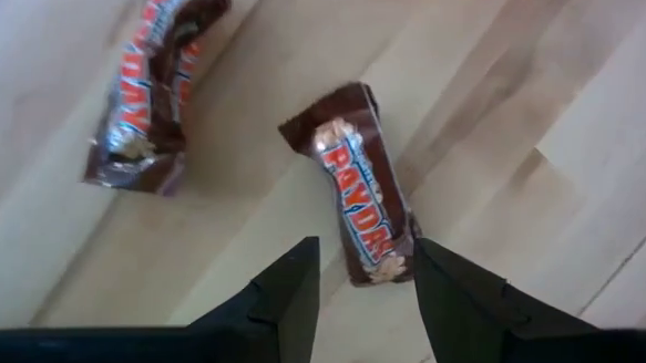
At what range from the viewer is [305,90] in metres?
0.163

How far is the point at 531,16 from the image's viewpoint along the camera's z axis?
16.5 centimetres

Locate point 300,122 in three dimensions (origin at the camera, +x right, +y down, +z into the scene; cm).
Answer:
(-0.9, -2.3, 14.4)

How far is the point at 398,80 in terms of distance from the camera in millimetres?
165

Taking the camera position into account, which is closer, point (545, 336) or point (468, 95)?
point (545, 336)

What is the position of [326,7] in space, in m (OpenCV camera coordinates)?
(0.002, -0.076, 0.158)

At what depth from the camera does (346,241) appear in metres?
0.157

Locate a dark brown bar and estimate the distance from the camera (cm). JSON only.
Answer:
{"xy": [355, 176], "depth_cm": 14.2}

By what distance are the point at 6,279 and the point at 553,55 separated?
0.275 metres

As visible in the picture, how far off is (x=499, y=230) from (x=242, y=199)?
0.129 metres

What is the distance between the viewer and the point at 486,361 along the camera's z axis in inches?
2.49

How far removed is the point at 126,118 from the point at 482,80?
154 millimetres

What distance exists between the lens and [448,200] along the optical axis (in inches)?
6.89

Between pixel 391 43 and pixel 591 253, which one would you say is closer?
pixel 391 43

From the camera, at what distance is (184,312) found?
0.173m

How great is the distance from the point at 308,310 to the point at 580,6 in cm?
18.9

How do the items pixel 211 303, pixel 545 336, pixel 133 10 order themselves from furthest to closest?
pixel 211 303, pixel 133 10, pixel 545 336

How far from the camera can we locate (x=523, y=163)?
0.175m
